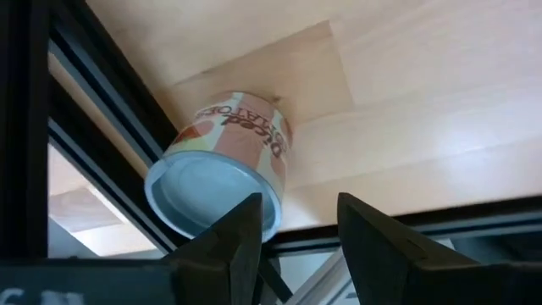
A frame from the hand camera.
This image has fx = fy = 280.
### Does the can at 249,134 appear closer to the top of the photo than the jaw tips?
Yes.

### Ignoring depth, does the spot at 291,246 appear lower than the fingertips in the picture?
Yes.

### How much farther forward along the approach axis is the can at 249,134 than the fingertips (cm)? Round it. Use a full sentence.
Looking down the gripper's axis, the fingertips are behind the can at 249,134 by 3 cm.

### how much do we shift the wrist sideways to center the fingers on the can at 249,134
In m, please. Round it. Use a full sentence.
Measured left/right from the fingertips, the can at 249,134 sits 0.02 m left.

